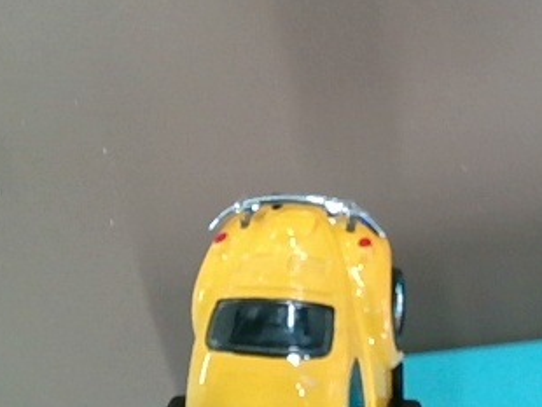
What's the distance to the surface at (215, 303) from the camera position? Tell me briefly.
It's roughly 5.6 in from the lens.
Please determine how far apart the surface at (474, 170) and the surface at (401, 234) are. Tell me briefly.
roughly 1.9 in
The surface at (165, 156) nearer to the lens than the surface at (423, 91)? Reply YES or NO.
NO
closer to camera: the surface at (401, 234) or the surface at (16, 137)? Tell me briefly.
The surface at (401, 234), by the look of it.
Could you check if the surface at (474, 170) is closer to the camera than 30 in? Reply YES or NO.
YES
